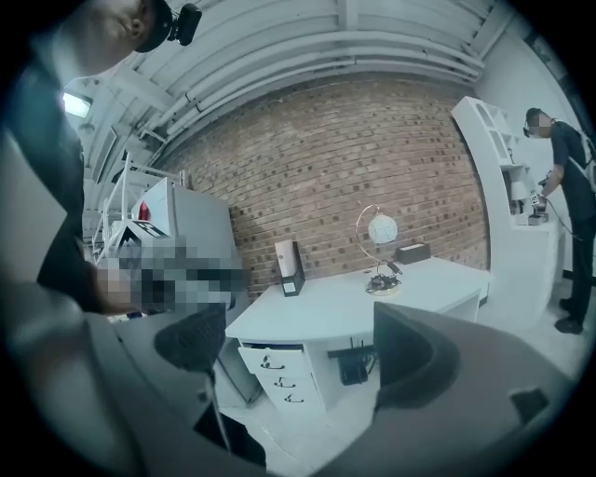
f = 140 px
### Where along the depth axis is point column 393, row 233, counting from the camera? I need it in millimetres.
547

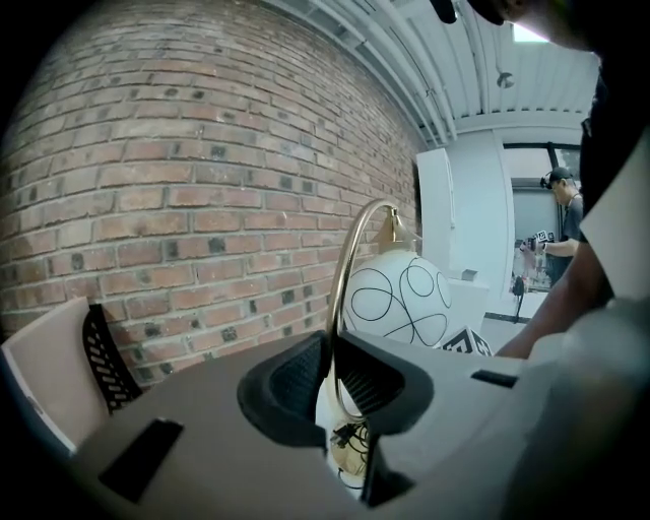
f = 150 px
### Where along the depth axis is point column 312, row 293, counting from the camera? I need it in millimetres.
531

